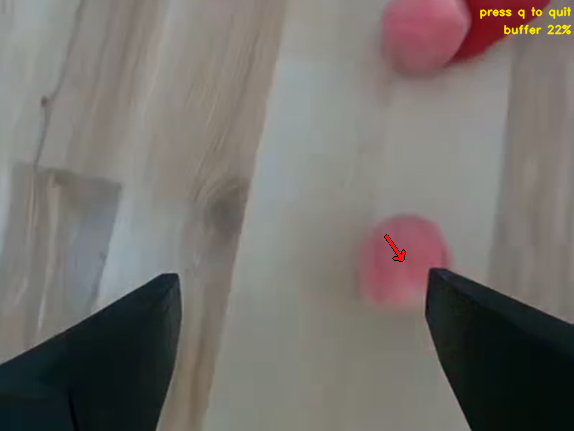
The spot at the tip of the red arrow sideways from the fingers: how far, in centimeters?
3.4 cm to the right
